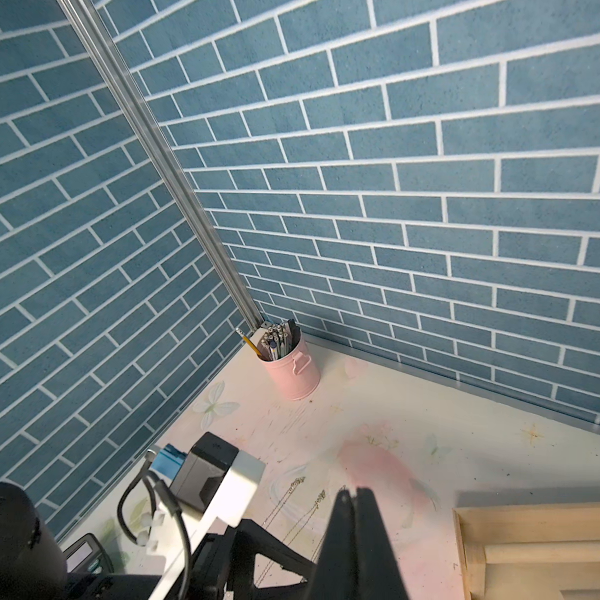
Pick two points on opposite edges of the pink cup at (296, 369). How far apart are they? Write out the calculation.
Actual size ≈ 8.3 cm
Edges: (274, 382), (313, 361)
Size in the image = √((313 - 274)² + (382 - 361)²) = 44 px
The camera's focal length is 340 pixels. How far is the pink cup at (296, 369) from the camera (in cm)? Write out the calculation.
Depth = focal length · actual size / size in the image = 340 · 8.3 / 44 = 64.1 cm
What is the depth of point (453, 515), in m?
0.454
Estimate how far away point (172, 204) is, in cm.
71.4
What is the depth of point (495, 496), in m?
0.479
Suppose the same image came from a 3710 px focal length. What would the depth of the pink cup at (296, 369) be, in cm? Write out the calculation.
Depth = focal length · actual size / size in the image = 3710 · 8.3 / 44 = 699.8 cm
